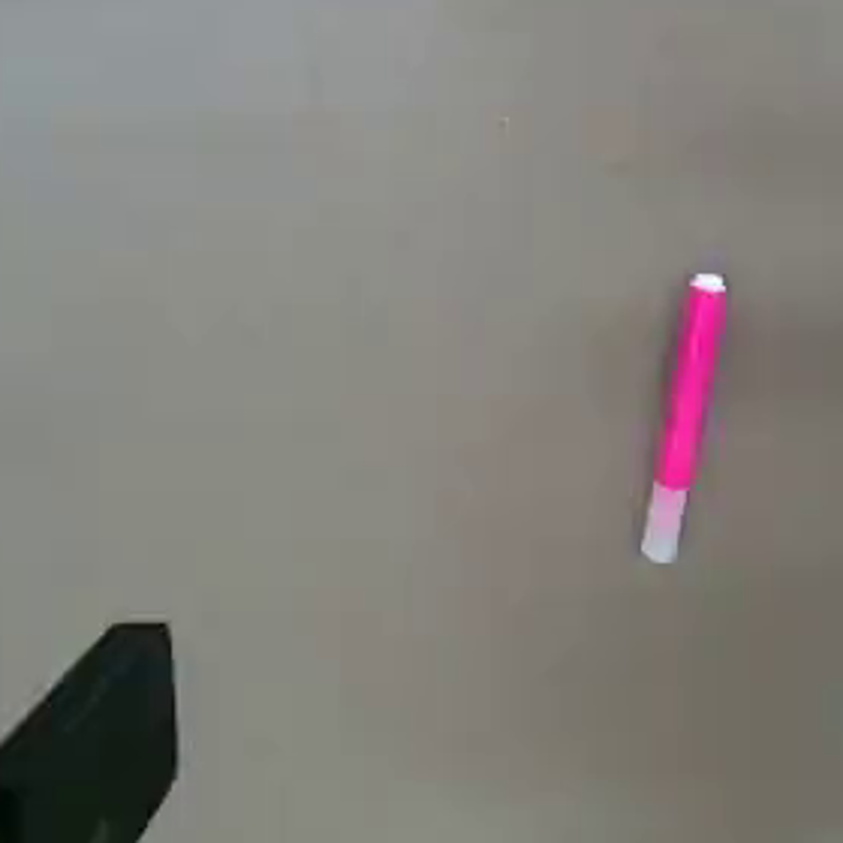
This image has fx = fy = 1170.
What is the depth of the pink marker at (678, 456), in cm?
53.7
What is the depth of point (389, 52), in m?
0.501
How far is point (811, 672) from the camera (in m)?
0.550
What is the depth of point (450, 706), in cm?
55.1
